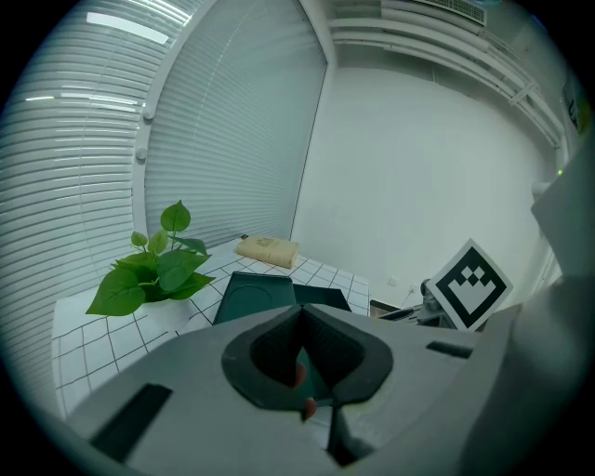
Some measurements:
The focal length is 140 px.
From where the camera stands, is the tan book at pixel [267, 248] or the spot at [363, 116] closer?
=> tan book at pixel [267, 248]
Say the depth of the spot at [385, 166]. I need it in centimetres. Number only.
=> 94.8
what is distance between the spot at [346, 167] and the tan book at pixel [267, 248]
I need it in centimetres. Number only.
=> 94.9
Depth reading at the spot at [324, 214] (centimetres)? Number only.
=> 118.3
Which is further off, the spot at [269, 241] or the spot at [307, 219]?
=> spot at [307, 219]
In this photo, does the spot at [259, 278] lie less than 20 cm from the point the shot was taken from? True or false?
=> false
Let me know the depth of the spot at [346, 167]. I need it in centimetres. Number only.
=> 104.0
